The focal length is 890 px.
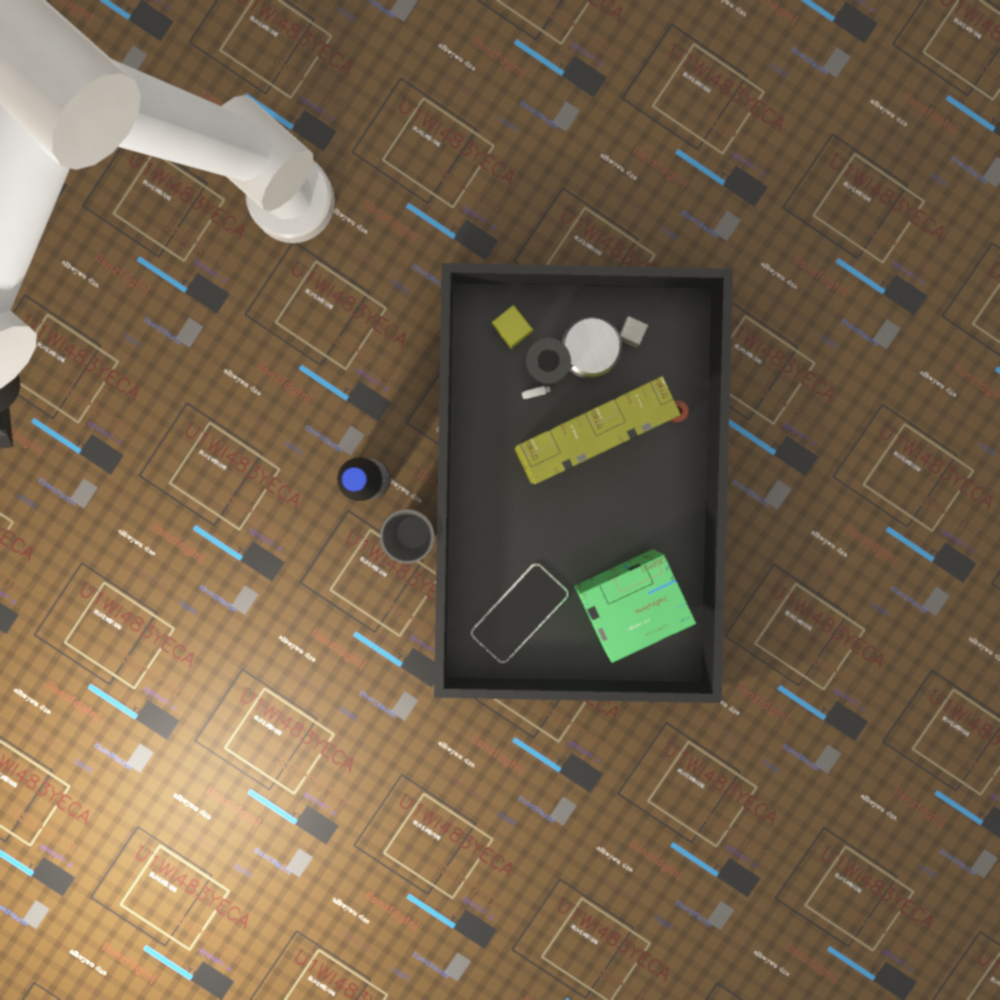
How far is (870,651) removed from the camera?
1317 millimetres

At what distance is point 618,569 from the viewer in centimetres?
127.2

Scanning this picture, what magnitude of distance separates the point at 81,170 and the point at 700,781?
1.270 m

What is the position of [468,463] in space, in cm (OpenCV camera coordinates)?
(-4.6, -5.3, 130.5)

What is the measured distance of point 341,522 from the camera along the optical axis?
4.298 ft

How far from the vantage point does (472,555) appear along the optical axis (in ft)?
4.294

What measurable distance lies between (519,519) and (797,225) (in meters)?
0.588

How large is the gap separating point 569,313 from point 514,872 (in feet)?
2.715

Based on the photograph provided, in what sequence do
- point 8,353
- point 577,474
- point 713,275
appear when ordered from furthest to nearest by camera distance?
point 577,474, point 713,275, point 8,353

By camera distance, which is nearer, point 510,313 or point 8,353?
point 8,353

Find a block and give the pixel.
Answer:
(512, 326)

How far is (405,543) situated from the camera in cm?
130.7

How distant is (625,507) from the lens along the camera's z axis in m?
1.307

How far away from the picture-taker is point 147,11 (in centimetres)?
128.8

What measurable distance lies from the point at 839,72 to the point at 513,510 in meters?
0.790

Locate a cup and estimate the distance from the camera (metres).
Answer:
(407,536), 1.307 metres

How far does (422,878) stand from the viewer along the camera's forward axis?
52.18 inches

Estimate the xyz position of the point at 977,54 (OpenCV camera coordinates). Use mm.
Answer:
(690, -644, 1292)

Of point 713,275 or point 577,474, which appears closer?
point 713,275
